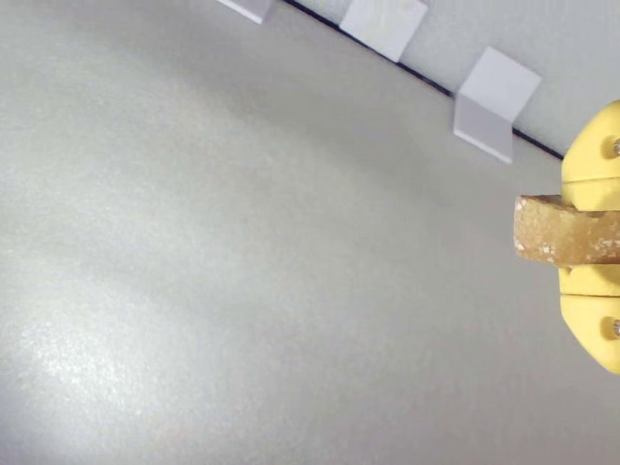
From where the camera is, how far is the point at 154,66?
431 mm

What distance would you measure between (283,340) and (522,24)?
15.96 inches

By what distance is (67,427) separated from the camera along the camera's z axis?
0.37m

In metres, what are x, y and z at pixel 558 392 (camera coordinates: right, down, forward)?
(0.235, 0.151, 0.461)

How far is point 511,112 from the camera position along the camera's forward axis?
1.804 ft

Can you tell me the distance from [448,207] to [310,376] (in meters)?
0.21

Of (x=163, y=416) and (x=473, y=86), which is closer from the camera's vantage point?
(x=163, y=416)

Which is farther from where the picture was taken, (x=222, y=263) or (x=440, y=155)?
(x=440, y=155)

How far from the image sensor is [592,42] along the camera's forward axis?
522mm

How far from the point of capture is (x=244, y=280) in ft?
1.35

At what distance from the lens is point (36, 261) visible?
0.38 meters

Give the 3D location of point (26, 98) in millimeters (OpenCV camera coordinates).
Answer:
(-234, -110, 400)

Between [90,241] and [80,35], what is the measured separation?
181 millimetres

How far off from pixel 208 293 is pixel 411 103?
0.29m

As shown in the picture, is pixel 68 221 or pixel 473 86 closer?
pixel 68 221

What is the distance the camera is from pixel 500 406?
0.45 metres

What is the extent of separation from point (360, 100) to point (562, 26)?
0.23 metres

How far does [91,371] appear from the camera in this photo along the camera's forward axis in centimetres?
37.8

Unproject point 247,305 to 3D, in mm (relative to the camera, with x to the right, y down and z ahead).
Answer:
(-54, 62, 407)

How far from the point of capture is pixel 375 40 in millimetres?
519

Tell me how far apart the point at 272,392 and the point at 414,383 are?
0.427ft
